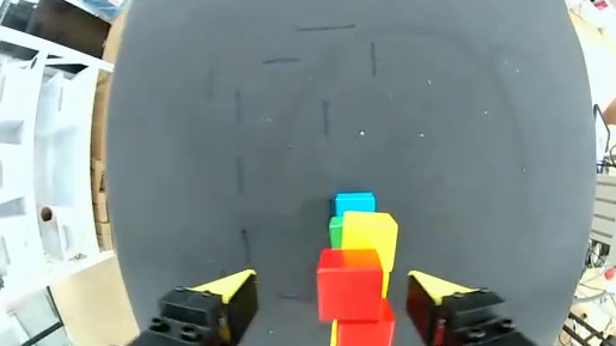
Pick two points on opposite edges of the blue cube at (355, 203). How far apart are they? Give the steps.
Real size ≈ 3.1 cm
Edge pixels: (335, 204), (374, 203)
Size in pixels = √((374 - 335)² + (204 - 203)²) = 39 px
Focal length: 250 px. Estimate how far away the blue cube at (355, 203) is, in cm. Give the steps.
Distance from the camera = focal length × real size / size in pixels = 250 × 3.1 / 39 = 19.9 cm
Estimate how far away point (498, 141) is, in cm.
21.4
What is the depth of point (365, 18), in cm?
21.1
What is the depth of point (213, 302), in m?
0.071
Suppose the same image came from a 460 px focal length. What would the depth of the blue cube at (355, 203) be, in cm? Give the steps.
Distance from the camera = focal length × real size / size in pixels = 460 × 3.1 / 39 = 36.6 cm
